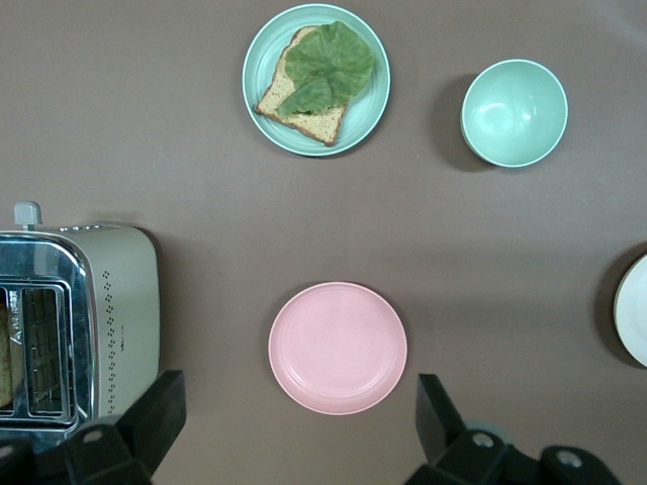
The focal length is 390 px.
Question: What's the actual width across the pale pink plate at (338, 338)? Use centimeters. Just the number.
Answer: 19.8

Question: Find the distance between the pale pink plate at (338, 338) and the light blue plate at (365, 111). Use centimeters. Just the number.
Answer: 32.8

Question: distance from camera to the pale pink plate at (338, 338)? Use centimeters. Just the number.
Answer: 58.0

